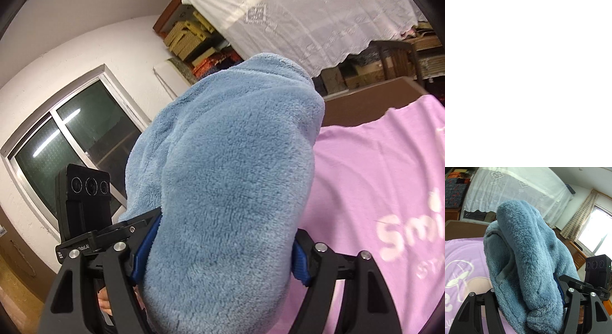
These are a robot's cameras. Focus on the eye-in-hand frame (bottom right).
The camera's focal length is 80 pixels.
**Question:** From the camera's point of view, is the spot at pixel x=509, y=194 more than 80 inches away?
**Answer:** no

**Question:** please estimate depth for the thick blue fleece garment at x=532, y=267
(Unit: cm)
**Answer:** 6.8 centimetres

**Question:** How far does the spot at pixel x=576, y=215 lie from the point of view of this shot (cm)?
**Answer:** 129.9 centimetres

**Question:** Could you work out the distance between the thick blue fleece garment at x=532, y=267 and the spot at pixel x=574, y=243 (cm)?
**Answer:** 167.5 centimetres

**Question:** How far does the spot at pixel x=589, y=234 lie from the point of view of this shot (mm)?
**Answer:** 1318 millimetres

